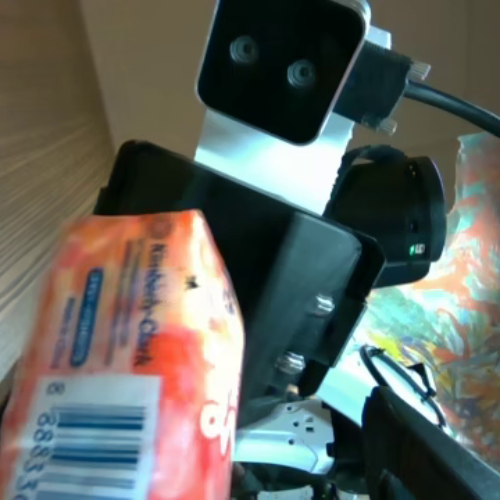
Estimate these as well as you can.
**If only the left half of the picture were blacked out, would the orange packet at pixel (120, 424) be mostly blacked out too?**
yes

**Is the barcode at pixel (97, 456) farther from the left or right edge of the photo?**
right

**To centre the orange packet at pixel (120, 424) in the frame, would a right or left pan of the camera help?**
left

